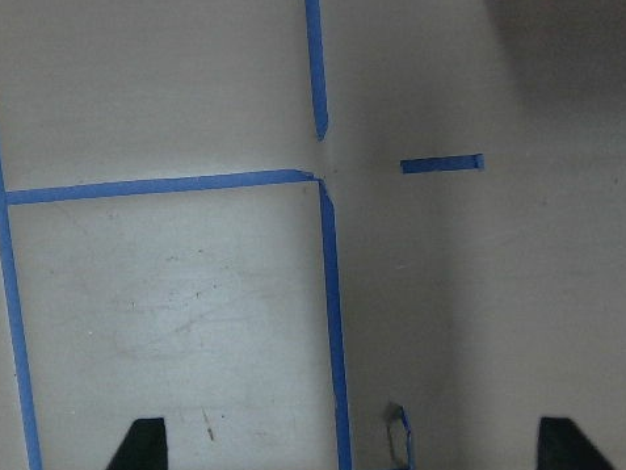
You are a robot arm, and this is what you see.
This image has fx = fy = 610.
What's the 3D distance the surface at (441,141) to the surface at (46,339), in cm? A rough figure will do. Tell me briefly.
About 33 cm apart.
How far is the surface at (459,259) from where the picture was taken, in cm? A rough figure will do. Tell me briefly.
46 cm from the camera.
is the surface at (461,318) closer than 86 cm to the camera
yes
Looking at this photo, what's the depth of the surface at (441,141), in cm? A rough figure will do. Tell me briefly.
44 cm, roughly.
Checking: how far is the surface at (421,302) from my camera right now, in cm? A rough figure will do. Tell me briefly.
Somewhere near 46 cm.
